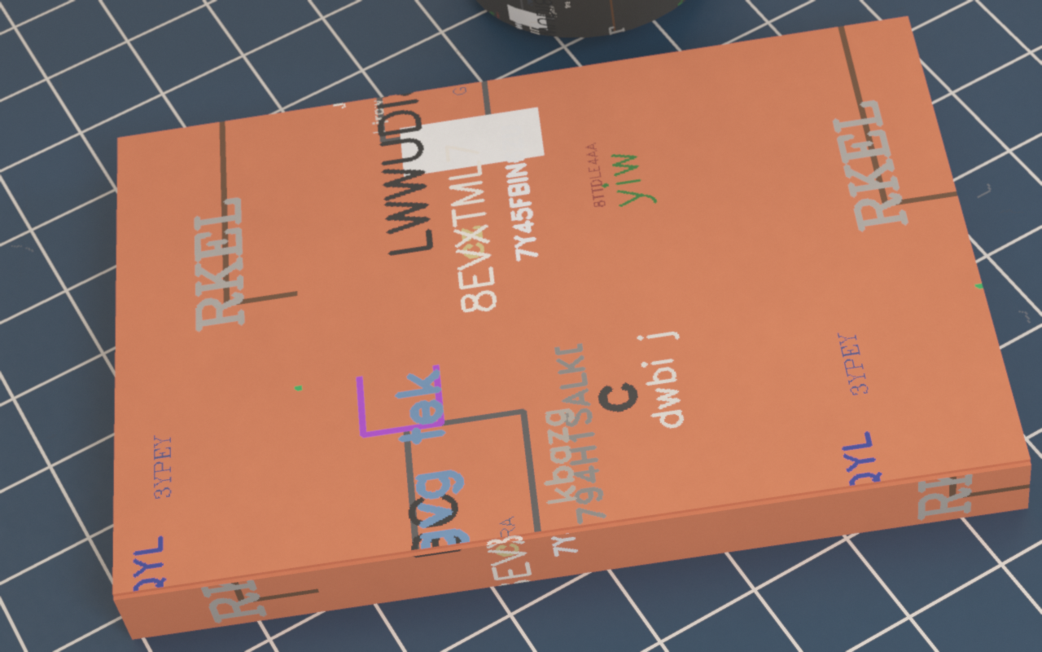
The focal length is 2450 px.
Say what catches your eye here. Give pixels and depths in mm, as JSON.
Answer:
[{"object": "book", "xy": [547, 332], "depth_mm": 605}]

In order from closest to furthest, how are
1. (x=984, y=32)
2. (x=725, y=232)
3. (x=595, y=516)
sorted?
1. (x=595, y=516)
2. (x=725, y=232)
3. (x=984, y=32)

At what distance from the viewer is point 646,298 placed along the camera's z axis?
608 mm

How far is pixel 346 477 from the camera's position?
1.921 feet

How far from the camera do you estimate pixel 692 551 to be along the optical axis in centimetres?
58.0

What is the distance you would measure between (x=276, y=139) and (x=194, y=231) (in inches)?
1.42

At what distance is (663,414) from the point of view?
1.922 feet

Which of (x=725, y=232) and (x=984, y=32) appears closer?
(x=725, y=232)

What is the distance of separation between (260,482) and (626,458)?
3.46 inches

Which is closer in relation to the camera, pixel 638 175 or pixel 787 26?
pixel 638 175

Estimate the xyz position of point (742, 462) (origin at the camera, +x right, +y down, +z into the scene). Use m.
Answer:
(0.052, 0.032, 0.574)

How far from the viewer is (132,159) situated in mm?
659

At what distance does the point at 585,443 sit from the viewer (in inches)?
22.96

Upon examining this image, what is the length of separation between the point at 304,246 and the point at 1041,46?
209 millimetres

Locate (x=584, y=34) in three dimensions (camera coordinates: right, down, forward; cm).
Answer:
(1.8, -8.1, 68.3)

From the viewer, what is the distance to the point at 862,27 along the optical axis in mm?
656

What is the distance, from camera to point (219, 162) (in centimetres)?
65.4

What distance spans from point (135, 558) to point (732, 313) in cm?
15.6
